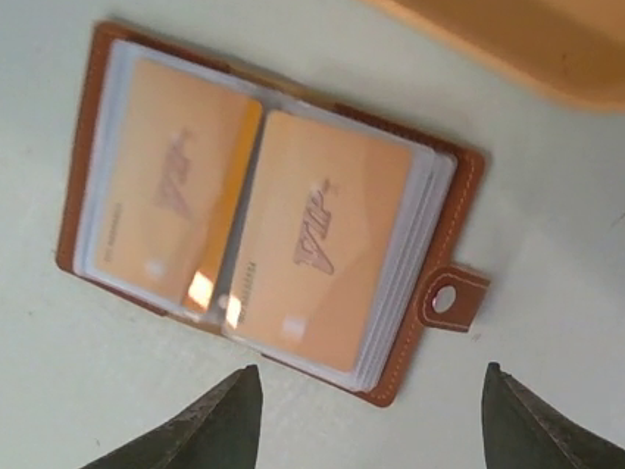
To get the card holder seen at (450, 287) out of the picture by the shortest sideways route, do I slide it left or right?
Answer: Right
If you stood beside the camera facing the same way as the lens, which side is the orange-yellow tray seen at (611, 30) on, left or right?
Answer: Right
